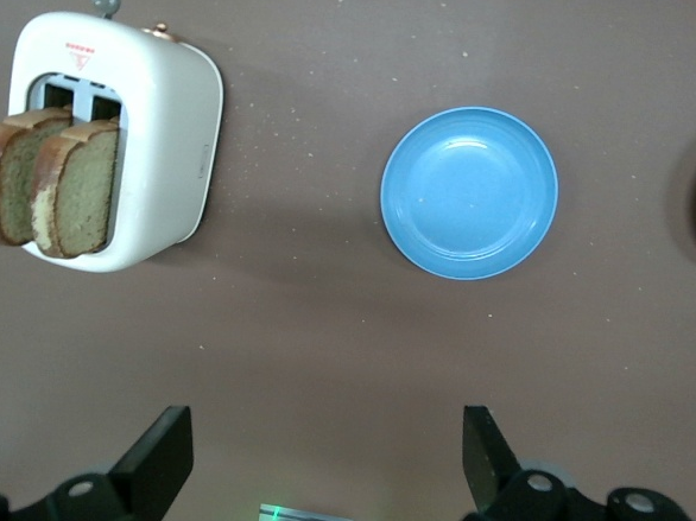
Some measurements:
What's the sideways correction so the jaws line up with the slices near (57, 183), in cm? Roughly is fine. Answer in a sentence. The horizontal offset in the image from the tool tip to the slices near (57, 183) is 21 centimetres to the left.
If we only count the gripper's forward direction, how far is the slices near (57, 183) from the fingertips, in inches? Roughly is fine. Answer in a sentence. Moving straight along its axis, the tool tip reaches the level of the slices near (57, 183) after 7 inches.
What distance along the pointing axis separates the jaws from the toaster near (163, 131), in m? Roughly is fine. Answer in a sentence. For the fingertips to be even with the toaster near (163, 131), the arm must advance 0.25 metres.
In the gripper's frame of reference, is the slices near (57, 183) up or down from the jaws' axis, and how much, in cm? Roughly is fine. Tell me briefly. Move 9 centimetres up.
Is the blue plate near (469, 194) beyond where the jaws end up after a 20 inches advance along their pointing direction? no
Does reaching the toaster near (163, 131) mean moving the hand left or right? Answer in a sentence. Aligning the TCP with the toaster near (163, 131) requires a shift to the left.
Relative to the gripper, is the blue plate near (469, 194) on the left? no
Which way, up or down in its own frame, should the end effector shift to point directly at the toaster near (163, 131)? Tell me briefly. It's up in the gripper's frame.
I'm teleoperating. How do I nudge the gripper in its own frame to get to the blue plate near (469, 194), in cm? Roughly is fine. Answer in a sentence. It's 14 centimetres to the right, 8 centimetres up and 38 centimetres forward.
